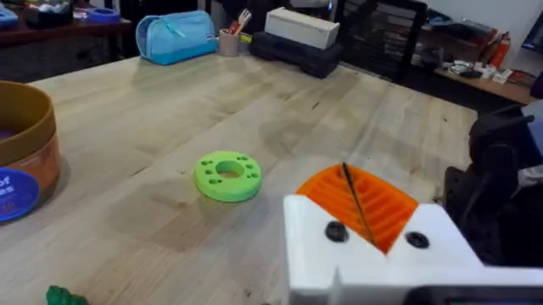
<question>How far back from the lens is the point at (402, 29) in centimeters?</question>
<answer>Approximately 143.7cm.</answer>
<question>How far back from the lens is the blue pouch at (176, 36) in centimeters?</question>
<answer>Approximately 72.9cm.</answer>
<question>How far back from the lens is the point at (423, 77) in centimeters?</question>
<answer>Approximately 151.7cm.</answer>
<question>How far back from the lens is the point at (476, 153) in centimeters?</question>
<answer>Approximately 39.0cm.</answer>
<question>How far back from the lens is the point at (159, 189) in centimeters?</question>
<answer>Approximately 39.4cm.</answer>
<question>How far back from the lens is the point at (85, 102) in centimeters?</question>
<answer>Approximately 52.9cm.</answer>
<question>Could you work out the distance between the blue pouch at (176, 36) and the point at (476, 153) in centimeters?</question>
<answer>Approximately 65.1cm.</answer>
